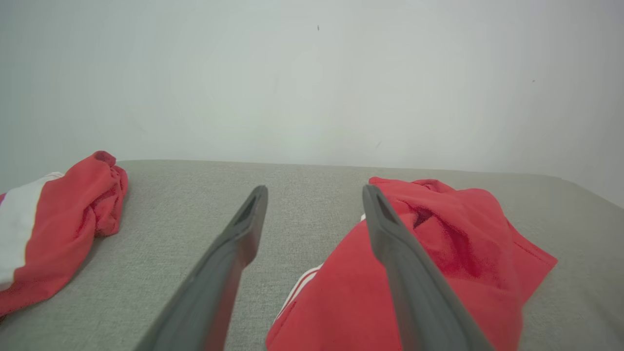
What's farther from the viewpoint: the spot at (260,308) or the spot at (408,163)? Return JSON. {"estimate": "spot at (408,163)"}
The spot at (89,39) or the spot at (518,211): which one is farther away from the camera? Return JSON. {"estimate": "spot at (89,39)"}
distance from the spot at (89,39) to the spot at (363,109) in cm? Roughly is fine. Return JSON. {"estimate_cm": 63}
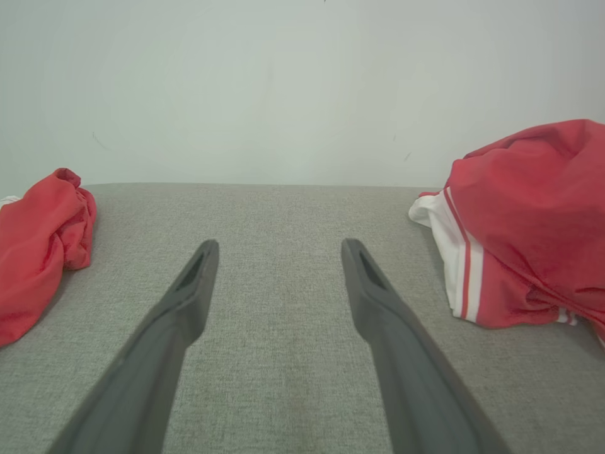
What's farther from the viewpoint: the spot at (450,324) or the spot at (139,355)? Return JSON. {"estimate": "spot at (450,324)"}
The spot at (404,176) or the spot at (585,370): which one is farther away from the camera? Return JSON. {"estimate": "spot at (404,176)"}
distance from the spot at (585,370) to the spot at (586,108) in cm? Roughly is fine. Return JSON. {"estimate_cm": 63}
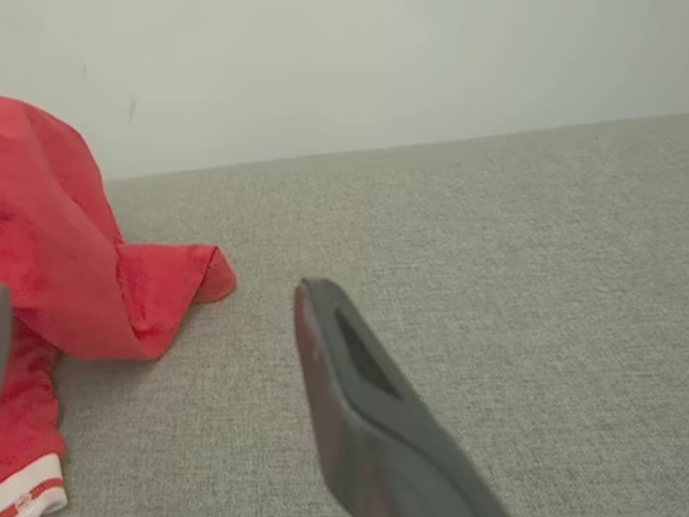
What's farther from the viewpoint: the spot at (594,339) or the spot at (367,389)? Return JSON. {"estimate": "spot at (594,339)"}
The spot at (466,298) or the spot at (102,377): which one is farther away from the camera? Return JSON. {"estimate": "spot at (466,298)"}
distance from the spot at (102,377) to the spot at (367,389) in cm? Roughly is fine. Return JSON. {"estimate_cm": 20}
